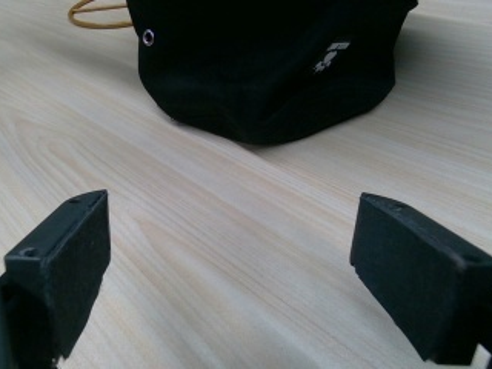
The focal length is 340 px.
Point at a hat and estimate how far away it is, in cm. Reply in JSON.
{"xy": [272, 69], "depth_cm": 18.9}
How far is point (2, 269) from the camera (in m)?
0.164
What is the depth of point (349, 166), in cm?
19.1
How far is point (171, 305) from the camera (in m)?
0.143
